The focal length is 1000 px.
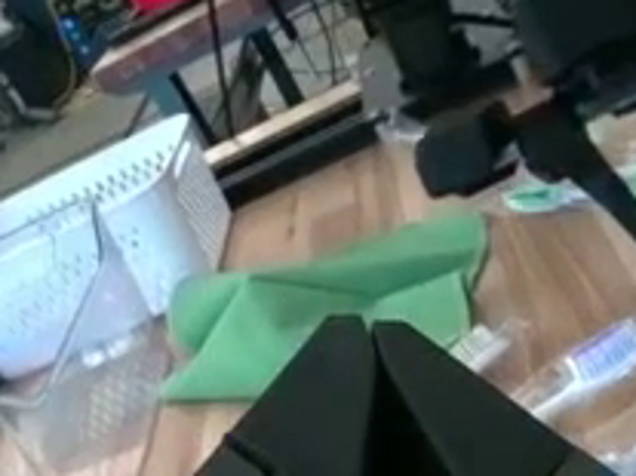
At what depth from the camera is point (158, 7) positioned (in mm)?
2139

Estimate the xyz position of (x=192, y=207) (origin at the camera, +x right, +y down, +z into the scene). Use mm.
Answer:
(-88, -21, 686)

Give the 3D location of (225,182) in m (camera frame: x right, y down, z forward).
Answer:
(-0.076, -0.045, 0.806)

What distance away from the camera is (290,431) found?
0.256 feet

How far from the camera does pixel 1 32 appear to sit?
5528mm

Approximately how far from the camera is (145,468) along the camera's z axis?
525mm

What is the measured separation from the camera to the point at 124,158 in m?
0.753

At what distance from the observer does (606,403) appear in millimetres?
395

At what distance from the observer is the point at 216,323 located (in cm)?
56.2

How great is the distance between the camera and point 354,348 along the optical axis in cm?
9.7

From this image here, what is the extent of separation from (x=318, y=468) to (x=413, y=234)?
1.722 feet

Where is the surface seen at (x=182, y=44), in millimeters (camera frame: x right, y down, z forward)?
(-253, -359, 1830)

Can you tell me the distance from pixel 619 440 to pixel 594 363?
0.041 meters

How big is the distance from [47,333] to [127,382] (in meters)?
0.091

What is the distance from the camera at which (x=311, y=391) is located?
0.086 meters
